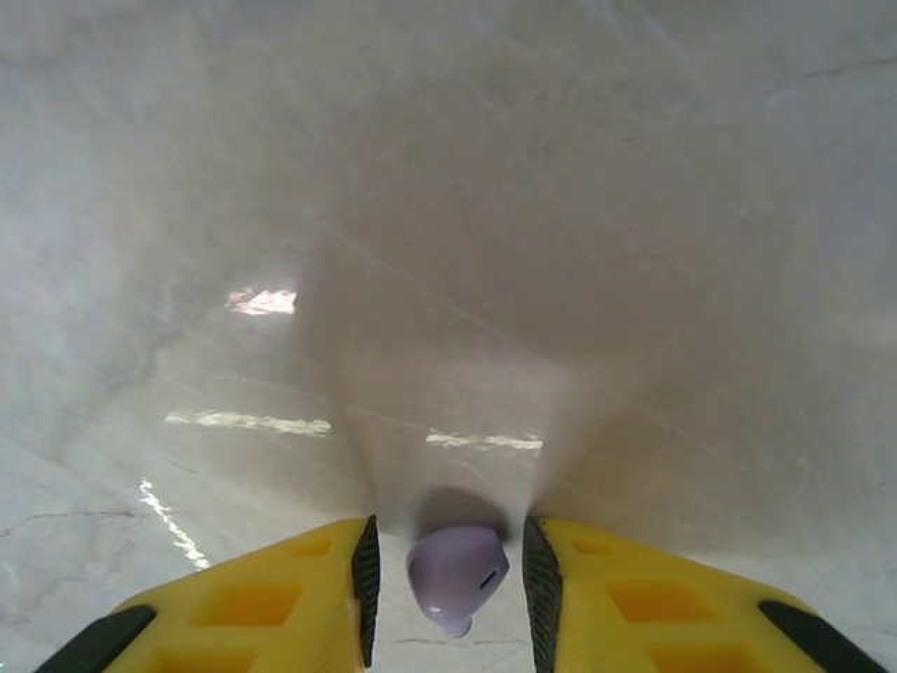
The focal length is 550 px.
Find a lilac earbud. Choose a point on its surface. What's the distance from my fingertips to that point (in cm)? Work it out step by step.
Where the fingertips would meet: pixel (450, 546), depth: about 9.3 cm
Lilac earbud: pixel (459, 567), depth: about 8.6 cm
Ahead = object depth - fingertip depth = 8.6 - 9.3 = -0.7 cm
Right of the fingertips: about 0.1 cm
Down from the fingertips: about 0.1 cm
Distance = sqrt(ahead^2 + right^2 + down^2) = sqrt((-0.7)^2 + 0.1^2 + 0.1^2) = 0.7 cm
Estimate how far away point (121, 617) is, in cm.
6.0
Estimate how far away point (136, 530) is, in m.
0.110
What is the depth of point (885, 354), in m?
0.061
